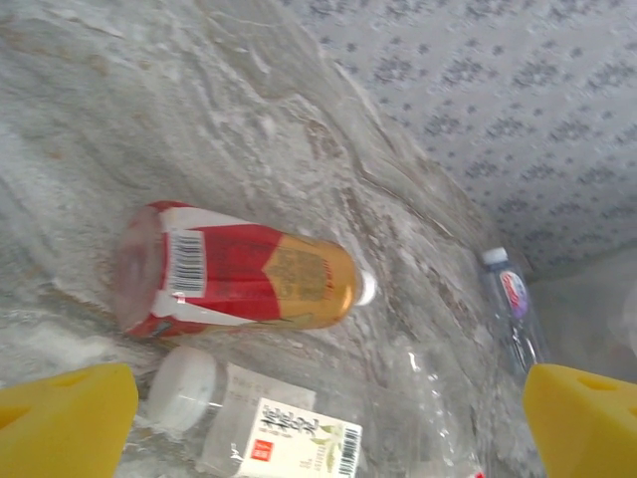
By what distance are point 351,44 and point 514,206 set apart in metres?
0.41

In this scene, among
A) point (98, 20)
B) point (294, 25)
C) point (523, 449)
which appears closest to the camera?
point (98, 20)

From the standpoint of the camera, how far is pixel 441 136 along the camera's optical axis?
576mm

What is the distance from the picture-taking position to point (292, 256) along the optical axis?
23.3 cm

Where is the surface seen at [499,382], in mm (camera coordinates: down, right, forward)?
(191, 235, 517)

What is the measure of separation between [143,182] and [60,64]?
0.277 feet

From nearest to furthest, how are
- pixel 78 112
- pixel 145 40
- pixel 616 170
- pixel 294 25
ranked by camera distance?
pixel 78 112 → pixel 145 40 → pixel 294 25 → pixel 616 170

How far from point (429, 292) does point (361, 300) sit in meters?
0.18

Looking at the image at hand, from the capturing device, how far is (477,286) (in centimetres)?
56.0

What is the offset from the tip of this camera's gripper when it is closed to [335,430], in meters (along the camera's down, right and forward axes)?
(0.080, 0.006, 0.141)

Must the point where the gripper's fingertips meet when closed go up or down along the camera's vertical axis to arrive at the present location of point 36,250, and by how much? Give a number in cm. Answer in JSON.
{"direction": "up", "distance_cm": 2.9}

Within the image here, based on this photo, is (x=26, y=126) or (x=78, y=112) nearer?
(x=26, y=126)

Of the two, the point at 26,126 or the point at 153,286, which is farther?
the point at 26,126

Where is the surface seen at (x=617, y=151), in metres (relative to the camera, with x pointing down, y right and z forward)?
(-0.126, 0.424, 0.557)

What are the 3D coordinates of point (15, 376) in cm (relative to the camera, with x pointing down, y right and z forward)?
(6.3, -14.2, 17.8)

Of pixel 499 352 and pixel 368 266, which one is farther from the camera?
pixel 499 352

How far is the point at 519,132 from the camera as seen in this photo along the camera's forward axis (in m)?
0.55

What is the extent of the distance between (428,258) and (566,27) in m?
0.30

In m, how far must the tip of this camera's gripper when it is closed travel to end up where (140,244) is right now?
0.14

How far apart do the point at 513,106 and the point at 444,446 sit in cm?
42.8

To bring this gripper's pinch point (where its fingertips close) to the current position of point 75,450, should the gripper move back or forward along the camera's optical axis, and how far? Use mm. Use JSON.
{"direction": "back", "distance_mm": 19}

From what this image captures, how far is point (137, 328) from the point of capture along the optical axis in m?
0.19

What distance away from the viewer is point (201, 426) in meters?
0.23

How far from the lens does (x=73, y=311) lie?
20.2 cm

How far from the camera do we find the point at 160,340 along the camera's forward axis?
9.01 inches

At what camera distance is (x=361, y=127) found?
46.5 centimetres

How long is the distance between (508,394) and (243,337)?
0.42m
